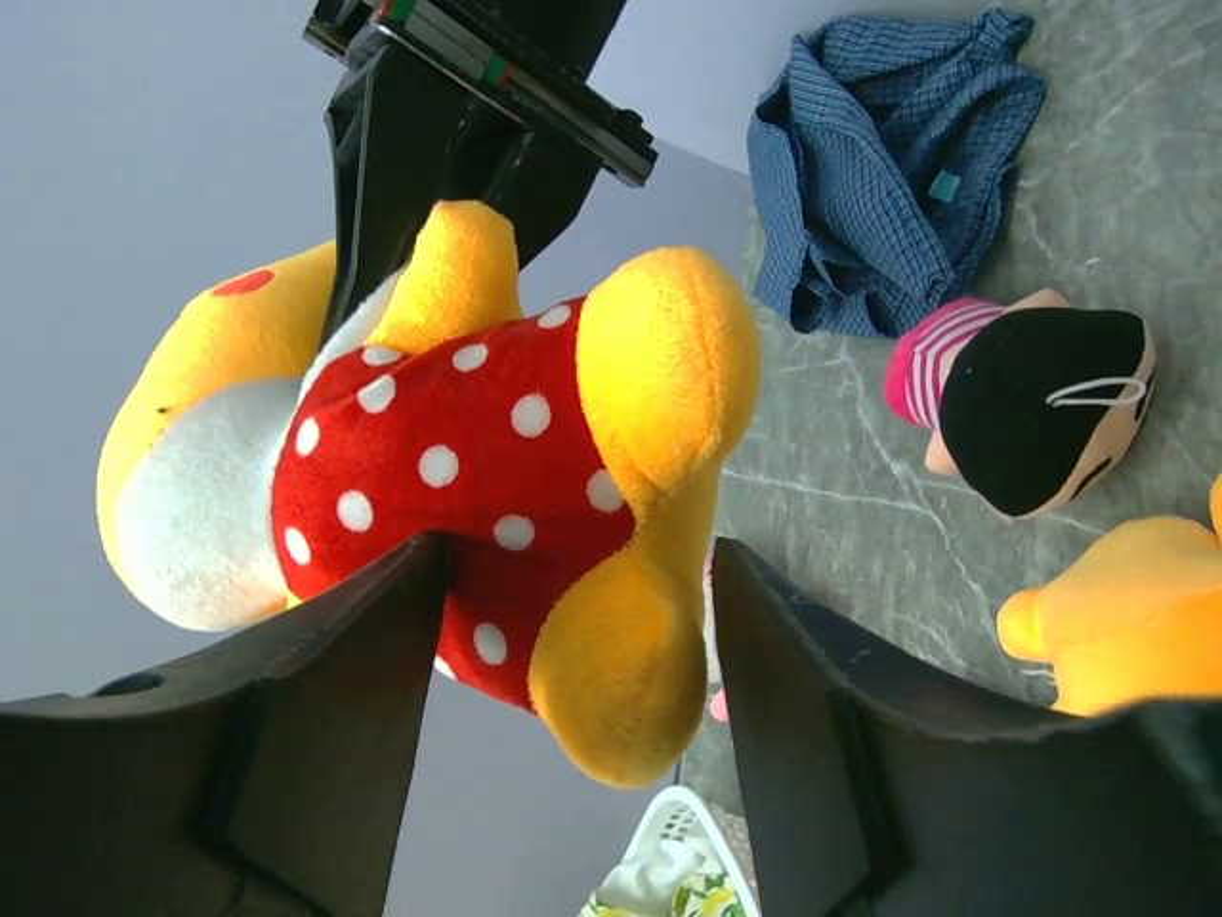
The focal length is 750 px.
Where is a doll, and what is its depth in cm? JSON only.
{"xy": [1041, 402], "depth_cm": 36.9}
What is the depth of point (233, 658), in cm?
8.5
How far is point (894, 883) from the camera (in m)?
0.064
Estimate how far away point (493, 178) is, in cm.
18.2
